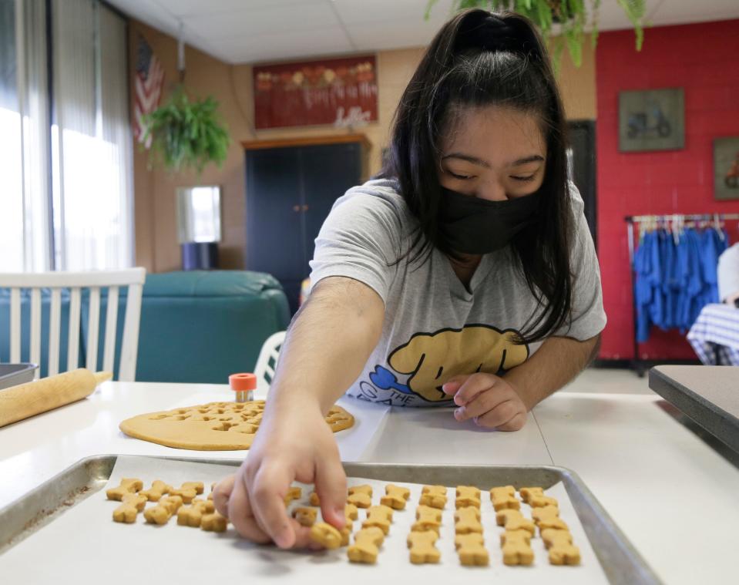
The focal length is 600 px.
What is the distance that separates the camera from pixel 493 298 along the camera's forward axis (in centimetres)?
106

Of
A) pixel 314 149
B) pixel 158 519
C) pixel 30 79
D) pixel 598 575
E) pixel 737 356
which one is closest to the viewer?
pixel 598 575

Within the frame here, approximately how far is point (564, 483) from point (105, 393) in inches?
38.5

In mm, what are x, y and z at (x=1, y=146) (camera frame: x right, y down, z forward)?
(-2387, -949, 3916)

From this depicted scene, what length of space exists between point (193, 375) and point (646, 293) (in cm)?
364

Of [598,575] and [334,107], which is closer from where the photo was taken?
[598,575]

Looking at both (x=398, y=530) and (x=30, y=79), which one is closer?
(x=398, y=530)

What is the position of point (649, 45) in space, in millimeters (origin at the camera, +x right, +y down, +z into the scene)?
(2244, -1978, 4848)

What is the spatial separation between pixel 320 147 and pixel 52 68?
2051 mm

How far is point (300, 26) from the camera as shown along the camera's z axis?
4.65 metres

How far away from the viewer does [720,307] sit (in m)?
3.44

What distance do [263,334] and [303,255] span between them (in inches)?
117

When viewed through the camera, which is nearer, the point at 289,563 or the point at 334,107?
the point at 289,563

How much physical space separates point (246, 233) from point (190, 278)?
3.14m

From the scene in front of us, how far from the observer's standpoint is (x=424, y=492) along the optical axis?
0.64 metres

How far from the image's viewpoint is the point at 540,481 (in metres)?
0.66

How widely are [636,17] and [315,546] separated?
6.71 feet

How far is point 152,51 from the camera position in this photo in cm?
556

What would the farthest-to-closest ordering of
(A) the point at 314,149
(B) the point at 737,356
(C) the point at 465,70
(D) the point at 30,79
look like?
1. (A) the point at 314,149
2. (D) the point at 30,79
3. (B) the point at 737,356
4. (C) the point at 465,70

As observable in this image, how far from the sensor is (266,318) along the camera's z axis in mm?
2143

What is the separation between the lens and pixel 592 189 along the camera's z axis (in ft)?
16.2

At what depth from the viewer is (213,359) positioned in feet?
7.19

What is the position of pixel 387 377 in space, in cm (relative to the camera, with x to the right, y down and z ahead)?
(3, 15, 108)
